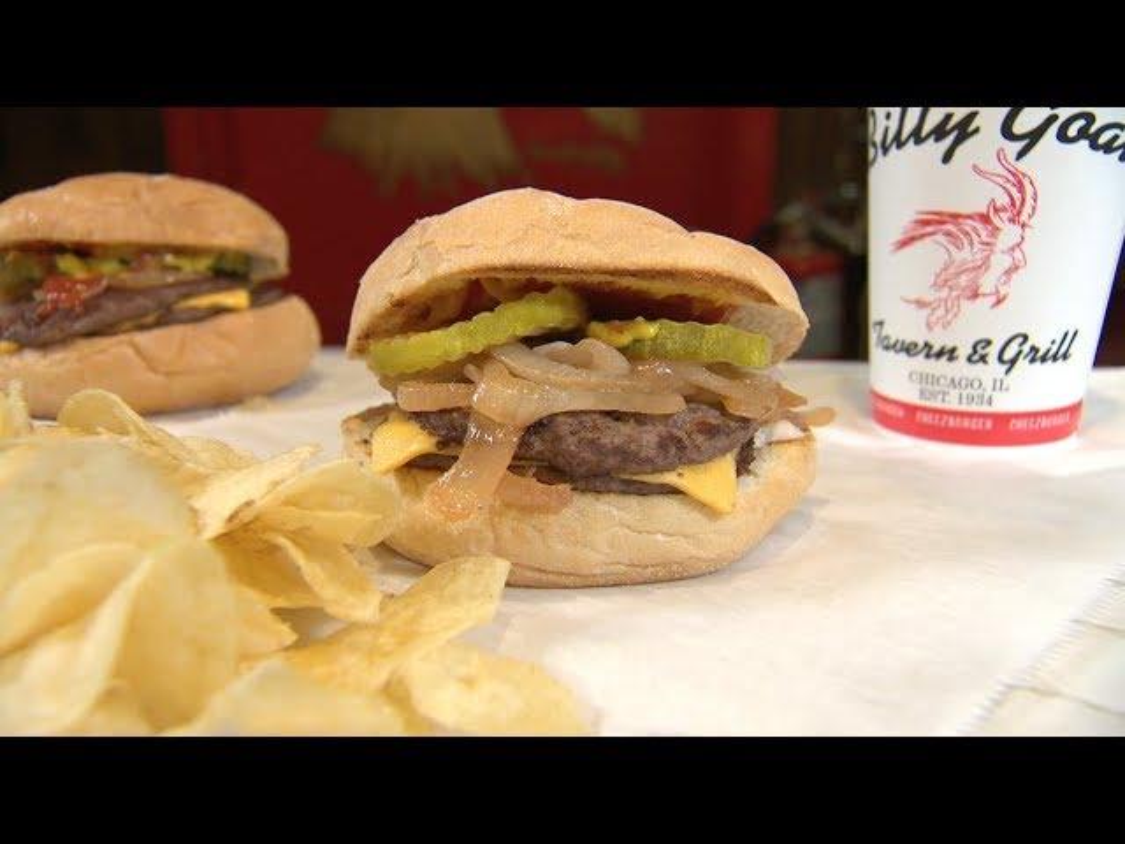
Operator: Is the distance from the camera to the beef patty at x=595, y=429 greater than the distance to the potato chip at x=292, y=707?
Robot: Yep.
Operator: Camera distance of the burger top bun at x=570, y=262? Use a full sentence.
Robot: The burger top bun at x=570, y=262 has a depth from the camera of 353 millimetres.
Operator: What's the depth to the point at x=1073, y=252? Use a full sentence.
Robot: Along the camera's viewing axis, the point at x=1073, y=252 is 446 millimetres out.
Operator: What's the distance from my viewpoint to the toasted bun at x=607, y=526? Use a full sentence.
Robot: In this image, the depth of the toasted bun at x=607, y=526 is roughly 367 millimetres.
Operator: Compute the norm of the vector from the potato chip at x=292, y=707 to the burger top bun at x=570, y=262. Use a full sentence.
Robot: Going straight from the potato chip at x=292, y=707 to the burger top bun at x=570, y=262 covers 124 millimetres.
